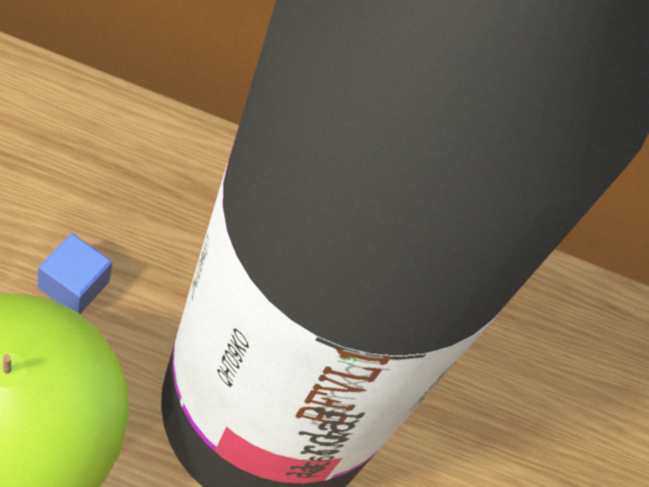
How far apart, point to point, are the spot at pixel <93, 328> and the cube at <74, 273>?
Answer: roughly 53 millimetres
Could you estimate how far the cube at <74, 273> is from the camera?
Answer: roughly 425 millimetres
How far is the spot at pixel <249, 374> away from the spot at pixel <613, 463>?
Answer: roughly 208 millimetres
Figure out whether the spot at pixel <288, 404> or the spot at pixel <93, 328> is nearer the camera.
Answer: the spot at pixel <288, 404>
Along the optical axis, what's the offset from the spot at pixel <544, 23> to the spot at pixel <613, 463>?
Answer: roughly 263 millimetres
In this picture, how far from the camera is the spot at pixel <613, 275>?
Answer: roughly 511 millimetres
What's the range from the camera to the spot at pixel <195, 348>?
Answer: roughly 352 millimetres
